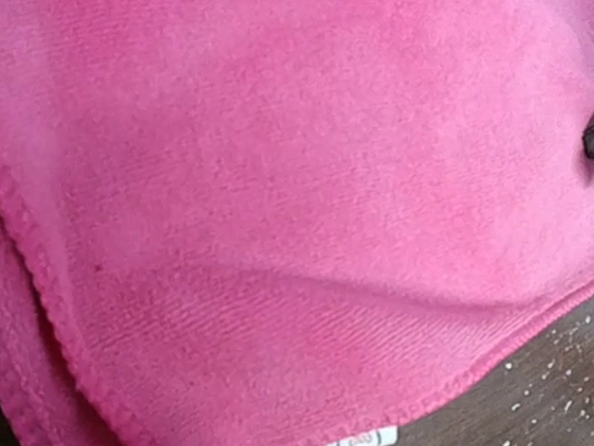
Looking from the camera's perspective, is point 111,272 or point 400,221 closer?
point 111,272

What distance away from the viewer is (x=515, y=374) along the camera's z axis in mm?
187

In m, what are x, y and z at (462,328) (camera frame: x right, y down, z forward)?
(0.046, 0.028, 0.128)

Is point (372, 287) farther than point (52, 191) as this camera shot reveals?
Yes

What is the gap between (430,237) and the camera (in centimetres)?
13.4

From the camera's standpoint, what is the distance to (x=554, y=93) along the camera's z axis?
6.46 inches

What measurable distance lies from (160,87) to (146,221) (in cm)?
2.8

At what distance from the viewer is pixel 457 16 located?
13.1 centimetres

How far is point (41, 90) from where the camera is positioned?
0.08 m

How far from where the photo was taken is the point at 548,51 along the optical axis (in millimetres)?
156

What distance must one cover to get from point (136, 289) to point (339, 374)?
0.05 meters

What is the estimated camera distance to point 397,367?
0.11m

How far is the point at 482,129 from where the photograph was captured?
0.14 metres

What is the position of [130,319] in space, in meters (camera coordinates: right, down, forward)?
(-0.033, 0.019, 0.091)

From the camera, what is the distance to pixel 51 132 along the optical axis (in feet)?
0.26

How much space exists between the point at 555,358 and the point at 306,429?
0.517 ft

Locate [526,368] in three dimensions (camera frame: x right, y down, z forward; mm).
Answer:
(103, 61, 192)

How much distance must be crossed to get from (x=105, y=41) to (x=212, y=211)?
42 mm

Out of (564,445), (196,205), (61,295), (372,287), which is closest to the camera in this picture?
(61,295)

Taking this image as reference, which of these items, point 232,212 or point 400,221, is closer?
point 232,212

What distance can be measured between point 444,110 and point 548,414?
0.549 ft

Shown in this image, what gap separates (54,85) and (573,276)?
18.9 cm

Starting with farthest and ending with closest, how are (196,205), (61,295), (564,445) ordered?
(564,445)
(196,205)
(61,295)
